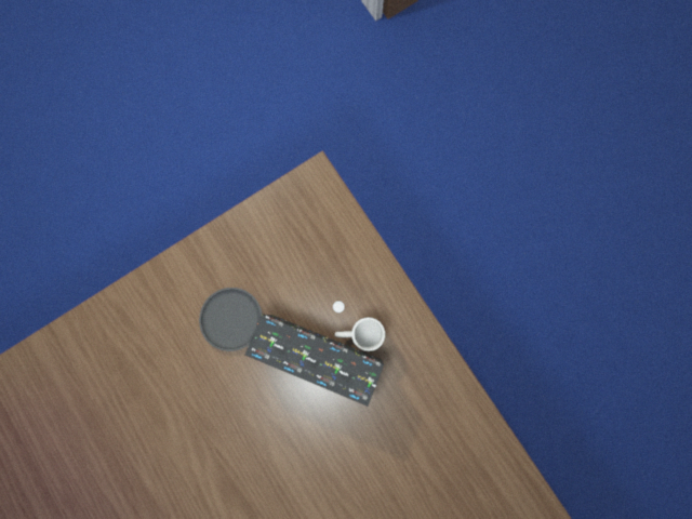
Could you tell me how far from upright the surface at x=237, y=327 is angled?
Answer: 90 deg
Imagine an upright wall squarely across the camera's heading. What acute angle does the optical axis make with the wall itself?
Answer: 7 deg
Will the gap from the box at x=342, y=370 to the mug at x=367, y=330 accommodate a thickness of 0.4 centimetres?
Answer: yes
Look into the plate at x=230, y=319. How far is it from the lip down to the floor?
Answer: 0.9 centimetres
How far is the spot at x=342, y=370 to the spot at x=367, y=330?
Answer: 14.8 centimetres
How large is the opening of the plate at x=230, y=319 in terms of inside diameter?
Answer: 13.0 centimetres
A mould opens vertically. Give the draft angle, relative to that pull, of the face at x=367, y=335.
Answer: 90 deg
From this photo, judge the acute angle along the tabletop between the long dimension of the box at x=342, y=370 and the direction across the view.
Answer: 22 deg
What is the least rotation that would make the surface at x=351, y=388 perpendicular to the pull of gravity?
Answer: 0 deg
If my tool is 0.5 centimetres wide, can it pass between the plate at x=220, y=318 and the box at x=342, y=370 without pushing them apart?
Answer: yes
